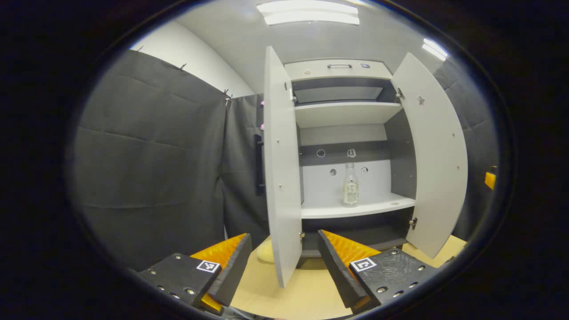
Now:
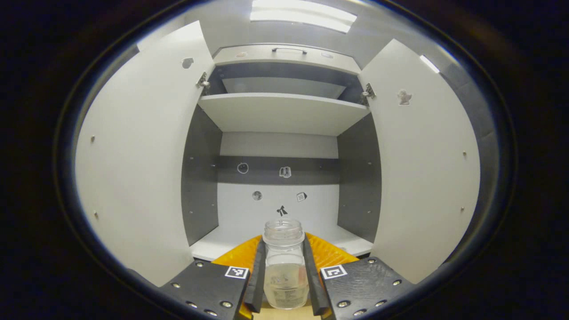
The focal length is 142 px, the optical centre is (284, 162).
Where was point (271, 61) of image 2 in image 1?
[329, 77]
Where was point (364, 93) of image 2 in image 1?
[397, 95]
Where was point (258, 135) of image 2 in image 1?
[328, 129]
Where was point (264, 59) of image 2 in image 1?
[325, 76]
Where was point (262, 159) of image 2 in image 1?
[334, 145]
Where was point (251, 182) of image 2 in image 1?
[328, 162]
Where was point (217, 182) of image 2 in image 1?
[303, 166]
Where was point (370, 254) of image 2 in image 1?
[413, 209]
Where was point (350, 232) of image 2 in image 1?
[399, 195]
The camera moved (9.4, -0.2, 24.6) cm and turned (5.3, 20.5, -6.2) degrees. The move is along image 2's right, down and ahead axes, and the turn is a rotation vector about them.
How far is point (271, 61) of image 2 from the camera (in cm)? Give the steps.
Same point in image 1: (329, 77)
Lens distortion: too large to triangulate
Depth ≈ 34.0 cm
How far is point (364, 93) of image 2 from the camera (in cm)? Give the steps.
Same point in image 1: (397, 95)
Lens distortion: too large to triangulate
Depth ≈ 34.4 cm
